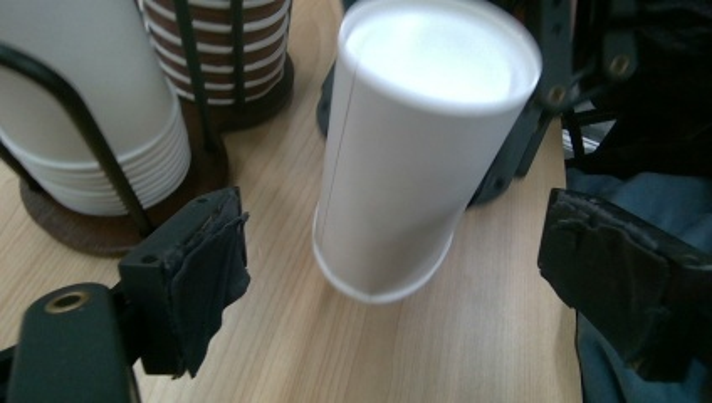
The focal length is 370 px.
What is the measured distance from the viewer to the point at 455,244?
0.806 feet

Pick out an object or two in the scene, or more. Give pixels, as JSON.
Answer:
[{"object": "white cup", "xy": [420, 151]}]

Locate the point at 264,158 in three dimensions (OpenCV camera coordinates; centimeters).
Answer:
(-6.2, -2.9, 24.8)

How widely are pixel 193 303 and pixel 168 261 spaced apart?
1.2 cm

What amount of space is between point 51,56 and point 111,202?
0.268 feet

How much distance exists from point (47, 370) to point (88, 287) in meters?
0.017

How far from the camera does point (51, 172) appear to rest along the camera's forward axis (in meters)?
0.160

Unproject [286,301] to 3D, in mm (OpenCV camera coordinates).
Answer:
(-39, 56, 203)

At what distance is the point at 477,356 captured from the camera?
21.0cm

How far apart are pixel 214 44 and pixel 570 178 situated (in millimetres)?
303

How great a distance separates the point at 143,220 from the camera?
18.0 centimetres

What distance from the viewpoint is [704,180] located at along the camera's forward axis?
0.961ft

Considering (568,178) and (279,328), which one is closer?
(279,328)

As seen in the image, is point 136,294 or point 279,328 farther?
point 279,328

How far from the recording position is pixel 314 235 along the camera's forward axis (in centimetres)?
22.6

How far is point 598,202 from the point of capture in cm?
8.6

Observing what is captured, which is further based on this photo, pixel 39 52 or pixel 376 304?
pixel 376 304

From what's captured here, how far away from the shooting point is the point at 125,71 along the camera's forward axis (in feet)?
0.475
